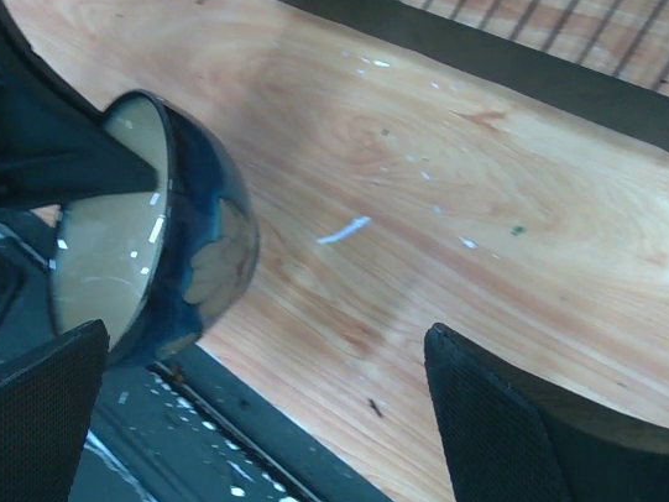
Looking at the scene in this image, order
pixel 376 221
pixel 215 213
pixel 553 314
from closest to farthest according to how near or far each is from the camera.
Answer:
pixel 215 213
pixel 553 314
pixel 376 221

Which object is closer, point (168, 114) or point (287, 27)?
point (168, 114)

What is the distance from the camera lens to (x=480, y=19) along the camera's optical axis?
31.6 centimetres

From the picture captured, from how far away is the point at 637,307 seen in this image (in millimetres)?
261

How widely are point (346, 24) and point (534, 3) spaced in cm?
10.5

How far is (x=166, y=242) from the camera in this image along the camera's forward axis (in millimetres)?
182

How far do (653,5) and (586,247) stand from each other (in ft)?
0.42

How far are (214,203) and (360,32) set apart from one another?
0.20 meters

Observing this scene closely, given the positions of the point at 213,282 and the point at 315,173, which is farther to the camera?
the point at 315,173

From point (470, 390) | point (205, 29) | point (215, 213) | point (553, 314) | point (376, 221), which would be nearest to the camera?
point (470, 390)

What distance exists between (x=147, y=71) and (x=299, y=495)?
1.058ft

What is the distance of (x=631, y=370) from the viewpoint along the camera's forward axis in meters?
0.26

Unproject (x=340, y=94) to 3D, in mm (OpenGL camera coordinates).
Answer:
(3, 98, -339)

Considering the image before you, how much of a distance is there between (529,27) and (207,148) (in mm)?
203

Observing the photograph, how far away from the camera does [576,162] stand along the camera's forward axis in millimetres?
283

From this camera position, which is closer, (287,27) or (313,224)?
(313,224)

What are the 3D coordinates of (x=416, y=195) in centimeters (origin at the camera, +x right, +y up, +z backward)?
(4.5, 3.1, -30.9)

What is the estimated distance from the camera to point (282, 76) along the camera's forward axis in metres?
0.36

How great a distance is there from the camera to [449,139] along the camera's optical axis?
308 mm

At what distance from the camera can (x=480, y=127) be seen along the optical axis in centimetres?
30.4

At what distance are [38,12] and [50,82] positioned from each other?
0.30 m

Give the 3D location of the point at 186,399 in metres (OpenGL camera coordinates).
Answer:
(-0.097, -0.097, -0.337)

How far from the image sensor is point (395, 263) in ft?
1.00
